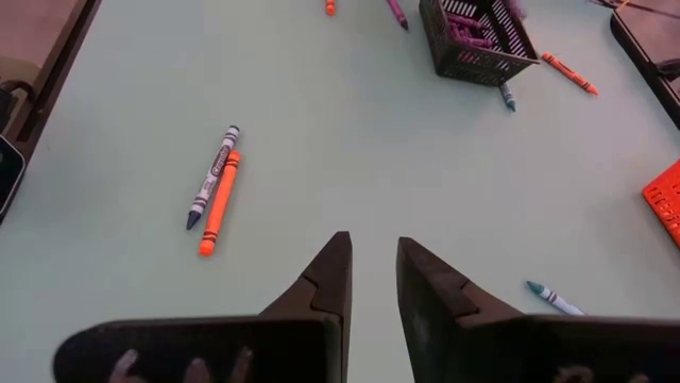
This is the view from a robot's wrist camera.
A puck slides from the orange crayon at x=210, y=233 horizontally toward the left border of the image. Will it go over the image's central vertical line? No.
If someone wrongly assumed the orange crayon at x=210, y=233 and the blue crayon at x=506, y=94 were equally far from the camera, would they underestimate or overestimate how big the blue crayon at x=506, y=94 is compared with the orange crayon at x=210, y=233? Underestimate.
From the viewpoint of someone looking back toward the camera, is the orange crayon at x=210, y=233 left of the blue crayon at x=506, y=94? No.
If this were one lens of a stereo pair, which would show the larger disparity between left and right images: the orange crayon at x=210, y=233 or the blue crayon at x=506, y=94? The orange crayon.
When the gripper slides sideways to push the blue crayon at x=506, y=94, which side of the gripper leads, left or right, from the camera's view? Right.
